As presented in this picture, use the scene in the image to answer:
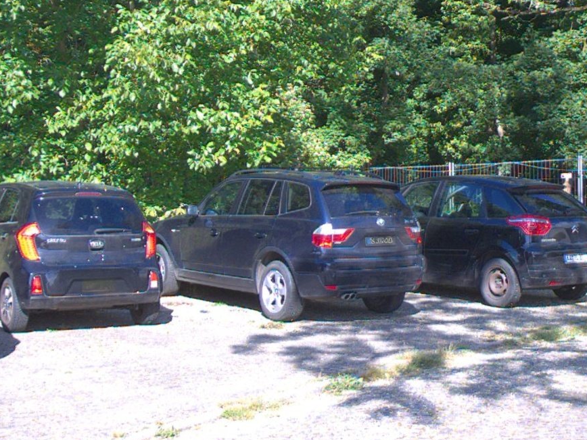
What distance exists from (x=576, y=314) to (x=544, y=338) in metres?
2.08

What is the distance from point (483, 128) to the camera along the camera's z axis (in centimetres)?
3958

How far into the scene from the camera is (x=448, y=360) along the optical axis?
1003 cm

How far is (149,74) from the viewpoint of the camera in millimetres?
17879

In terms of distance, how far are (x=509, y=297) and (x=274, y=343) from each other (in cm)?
421

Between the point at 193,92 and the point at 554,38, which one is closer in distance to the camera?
the point at 193,92

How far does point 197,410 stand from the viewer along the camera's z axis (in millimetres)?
7787

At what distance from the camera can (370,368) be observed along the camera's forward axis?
9.45 m

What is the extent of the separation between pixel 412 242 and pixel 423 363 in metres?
3.19

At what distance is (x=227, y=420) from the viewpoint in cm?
757

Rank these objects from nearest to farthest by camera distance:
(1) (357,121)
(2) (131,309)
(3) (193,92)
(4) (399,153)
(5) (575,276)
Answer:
(2) (131,309) < (5) (575,276) < (3) (193,92) < (4) (399,153) < (1) (357,121)

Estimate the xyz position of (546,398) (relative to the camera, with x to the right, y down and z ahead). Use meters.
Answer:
(1.88, 1.27, 8.04)

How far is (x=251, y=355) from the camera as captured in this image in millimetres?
10275

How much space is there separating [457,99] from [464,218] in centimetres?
2008

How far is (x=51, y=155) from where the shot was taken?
2040cm

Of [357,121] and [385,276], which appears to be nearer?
[385,276]

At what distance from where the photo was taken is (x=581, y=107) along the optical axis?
37499 mm

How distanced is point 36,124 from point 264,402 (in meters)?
14.1

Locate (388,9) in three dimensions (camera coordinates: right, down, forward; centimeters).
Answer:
(305, -646, 3479)

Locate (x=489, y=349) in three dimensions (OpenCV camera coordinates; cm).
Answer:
(197, 124, 1086)

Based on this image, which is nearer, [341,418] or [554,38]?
[341,418]

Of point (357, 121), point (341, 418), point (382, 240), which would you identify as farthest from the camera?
point (357, 121)

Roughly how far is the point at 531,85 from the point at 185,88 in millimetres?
22729
